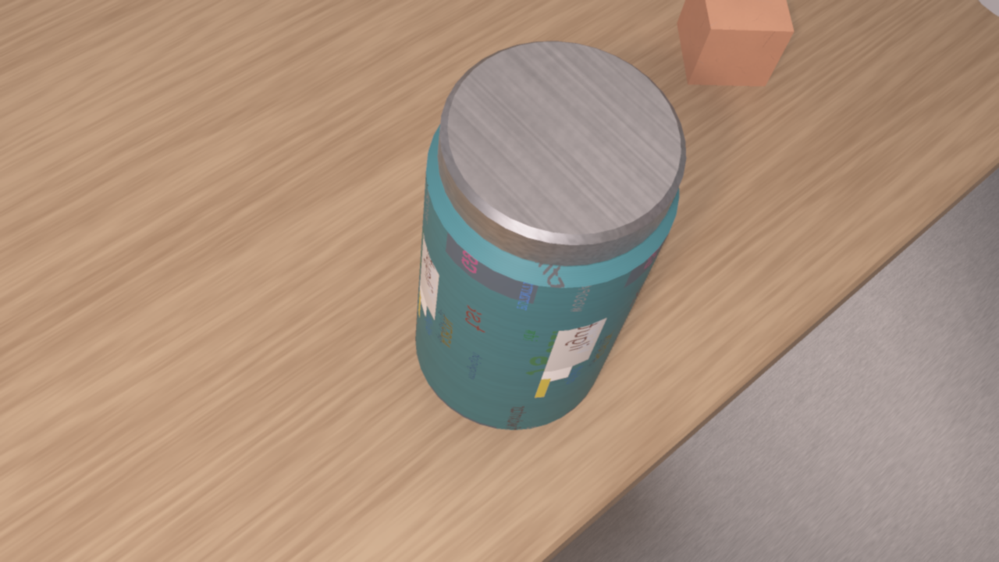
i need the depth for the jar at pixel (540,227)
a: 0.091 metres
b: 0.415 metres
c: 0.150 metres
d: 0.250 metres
d
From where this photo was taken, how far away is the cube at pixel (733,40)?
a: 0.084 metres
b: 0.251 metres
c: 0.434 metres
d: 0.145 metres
c
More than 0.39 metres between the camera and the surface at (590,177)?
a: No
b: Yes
a
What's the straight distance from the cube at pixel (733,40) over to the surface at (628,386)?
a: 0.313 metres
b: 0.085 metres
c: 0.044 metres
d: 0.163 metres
d
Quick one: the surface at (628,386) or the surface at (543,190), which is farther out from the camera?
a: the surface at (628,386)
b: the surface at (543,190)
a
